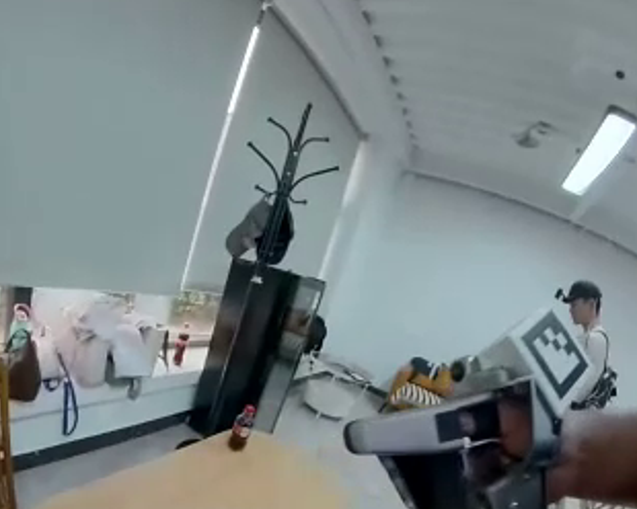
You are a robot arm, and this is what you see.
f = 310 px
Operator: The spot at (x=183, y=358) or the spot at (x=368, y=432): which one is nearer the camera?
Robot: the spot at (x=368, y=432)
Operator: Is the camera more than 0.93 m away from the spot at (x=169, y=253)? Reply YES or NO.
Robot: YES
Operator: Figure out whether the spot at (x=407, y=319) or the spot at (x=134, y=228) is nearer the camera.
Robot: the spot at (x=134, y=228)
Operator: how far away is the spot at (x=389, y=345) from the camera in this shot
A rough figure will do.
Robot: approx. 3.8 m
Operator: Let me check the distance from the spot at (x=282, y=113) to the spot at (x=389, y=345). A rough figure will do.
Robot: approx. 2.8 m
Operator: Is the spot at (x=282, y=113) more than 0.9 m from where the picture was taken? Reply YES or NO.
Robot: YES
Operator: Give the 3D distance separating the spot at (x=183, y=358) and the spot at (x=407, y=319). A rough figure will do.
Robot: approx. 2.9 m
